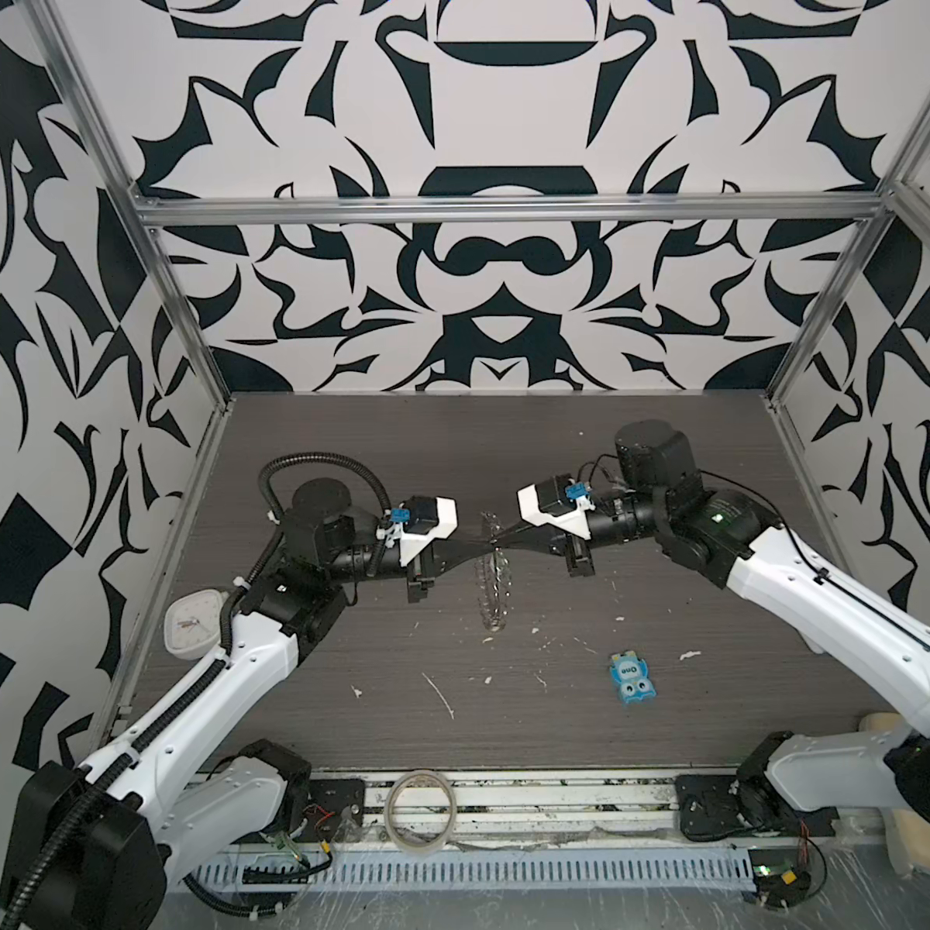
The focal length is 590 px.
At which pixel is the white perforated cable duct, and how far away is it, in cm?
(349, 869), 71.7 cm
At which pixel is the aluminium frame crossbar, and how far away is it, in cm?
(145, 208), 92.8 cm
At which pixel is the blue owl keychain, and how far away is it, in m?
(631, 674), 0.850 m
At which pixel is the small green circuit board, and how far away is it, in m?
(775, 873), 0.723 m
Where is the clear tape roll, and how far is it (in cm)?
(415, 849), 71.4 cm
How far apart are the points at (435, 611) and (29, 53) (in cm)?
93.6
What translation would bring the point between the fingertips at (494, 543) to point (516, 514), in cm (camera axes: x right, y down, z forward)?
1.8, -4.3, -9.4
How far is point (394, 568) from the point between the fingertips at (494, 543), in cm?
11.5
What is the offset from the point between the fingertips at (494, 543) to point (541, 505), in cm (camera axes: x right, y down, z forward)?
4.0, -5.2, -10.6
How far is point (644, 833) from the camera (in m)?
0.738
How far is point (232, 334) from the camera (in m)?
1.145
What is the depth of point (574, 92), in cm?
82.8
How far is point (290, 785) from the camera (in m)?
0.643
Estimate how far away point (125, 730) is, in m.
0.444
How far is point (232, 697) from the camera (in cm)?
49.2
